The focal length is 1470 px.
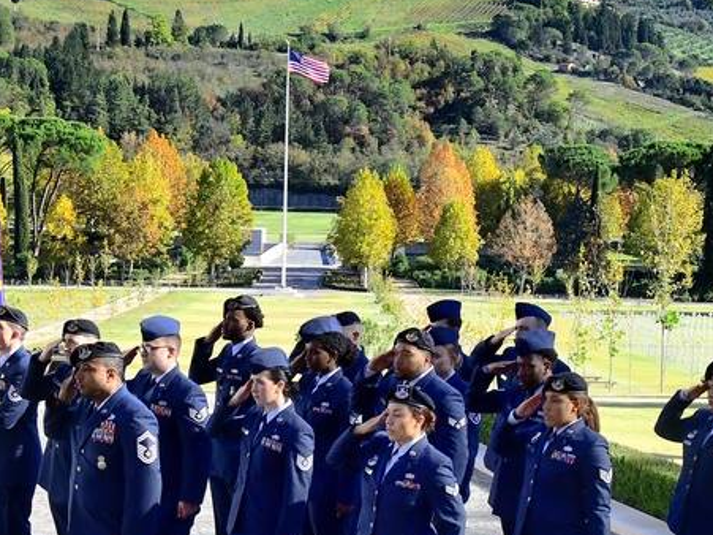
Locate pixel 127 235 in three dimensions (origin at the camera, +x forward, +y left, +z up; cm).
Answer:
(7518, 1155, 160)

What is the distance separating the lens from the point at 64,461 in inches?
331

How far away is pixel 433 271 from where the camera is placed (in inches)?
3039

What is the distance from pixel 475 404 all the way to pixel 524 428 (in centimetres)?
128

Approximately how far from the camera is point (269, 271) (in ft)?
264

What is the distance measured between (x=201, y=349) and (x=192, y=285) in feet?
205

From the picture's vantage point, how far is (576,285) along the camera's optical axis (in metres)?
74.2

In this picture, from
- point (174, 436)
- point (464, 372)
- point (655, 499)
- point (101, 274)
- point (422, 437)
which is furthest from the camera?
point (101, 274)

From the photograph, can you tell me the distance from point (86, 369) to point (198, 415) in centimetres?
124

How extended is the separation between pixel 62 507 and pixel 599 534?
3.17 m

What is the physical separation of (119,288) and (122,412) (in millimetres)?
57700

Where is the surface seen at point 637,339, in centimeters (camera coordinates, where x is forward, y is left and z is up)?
(4562, -884, -225)

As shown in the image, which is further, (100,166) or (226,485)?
(100,166)

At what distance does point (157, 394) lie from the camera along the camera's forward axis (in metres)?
8.18

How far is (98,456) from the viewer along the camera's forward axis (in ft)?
22.7

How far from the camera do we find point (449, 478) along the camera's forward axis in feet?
21.6

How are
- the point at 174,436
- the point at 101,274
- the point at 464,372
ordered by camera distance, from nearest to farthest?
the point at 174,436 < the point at 464,372 < the point at 101,274

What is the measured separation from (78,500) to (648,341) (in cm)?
3984

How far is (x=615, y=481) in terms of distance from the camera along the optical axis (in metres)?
16.1

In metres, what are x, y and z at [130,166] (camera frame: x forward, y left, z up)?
(77.85, 11.76, 5.20)

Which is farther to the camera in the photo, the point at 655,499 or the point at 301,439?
the point at 655,499

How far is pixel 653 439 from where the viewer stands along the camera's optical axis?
2244 centimetres

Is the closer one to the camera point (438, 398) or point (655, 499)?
point (438, 398)
